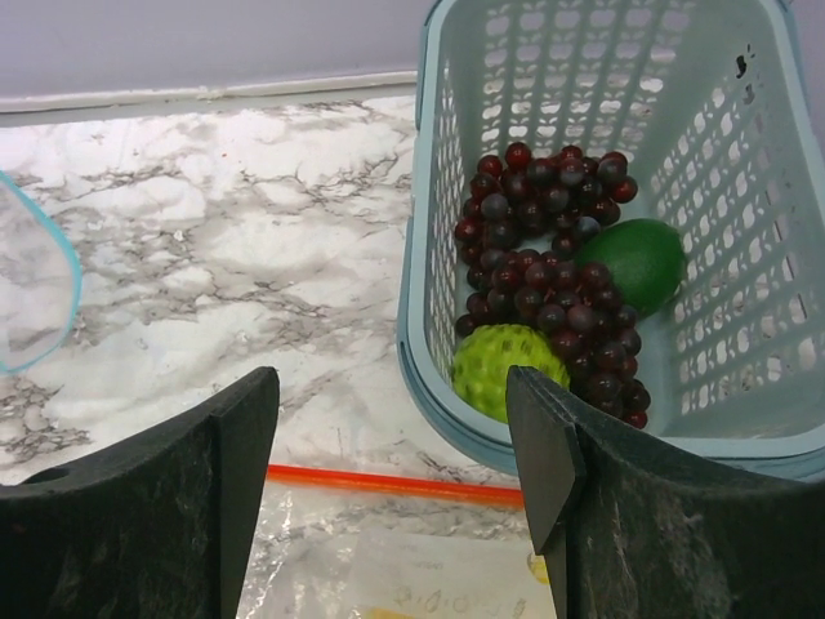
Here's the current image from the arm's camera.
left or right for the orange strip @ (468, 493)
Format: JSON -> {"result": "right"}
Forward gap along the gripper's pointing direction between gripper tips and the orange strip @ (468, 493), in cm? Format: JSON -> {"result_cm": 4.5}
